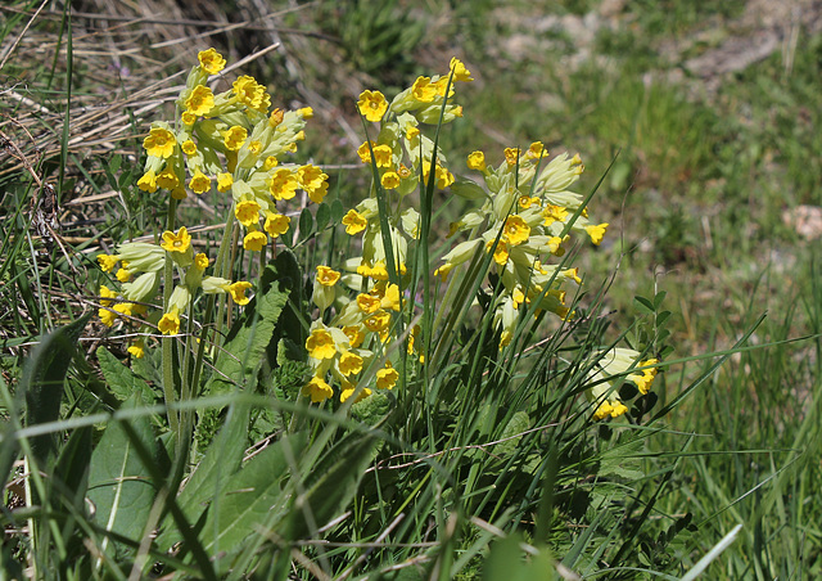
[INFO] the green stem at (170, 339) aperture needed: 0.5cm
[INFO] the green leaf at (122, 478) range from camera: 45.2cm
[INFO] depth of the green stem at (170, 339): 49.8cm
